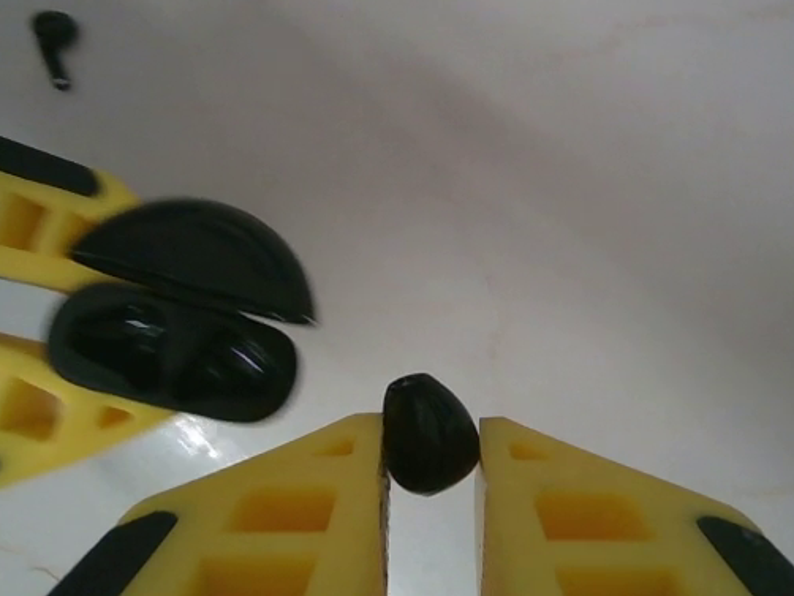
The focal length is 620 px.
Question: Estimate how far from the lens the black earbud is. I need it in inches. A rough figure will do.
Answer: 3in

